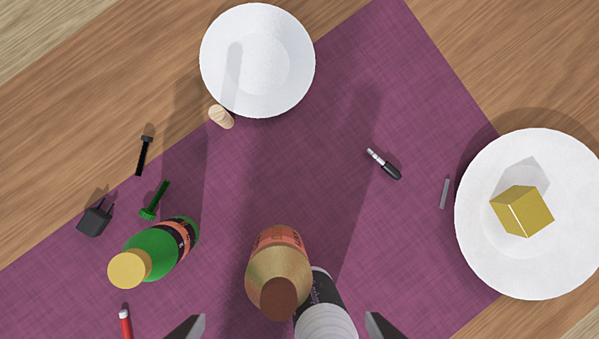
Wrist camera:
Sideways and up-down adjustment to point the claw at the cylinder? A rough figure will do.
=> You'd go 3 inches left and 5 inches up.
Sideways and up-down adjustment to point the claw at the plug seen at x=386, y=165? A rough figure will do.
=> You'd go 5 inches right and 3 inches up.
Sideways and up-down adjustment to point the claw at the bolt seen at x=143, y=154? A rough figure will do.
=> You'd go 7 inches left and 3 inches up.
Sideways and up-down adjustment to point the claw at the plate seen at x=257, y=60? A rough figure will do.
=> You'd go 2 inches left and 8 inches up.
Sideways and up-down adjustment to point the claw at the bolt seen at x=153, y=203? A rough figure will do.
=> You'd go 6 inches left and 1 inch up.
Which is closer, the bottle seen at x=323, y=312 or the bottle seen at x=153, y=252, to the gripper fingertips?
=> The bottle seen at x=323, y=312 is nearest.
What's the left-right and up-down distance between where the gripper is pointing and point x=290, y=85? A rough figure will do.
=> Adjust 0 inches right and 7 inches up.
How far left/right must the TCP travel to sit in line with point x=103, y=128? A rough figure will do.
=> 9 inches left, roughly.
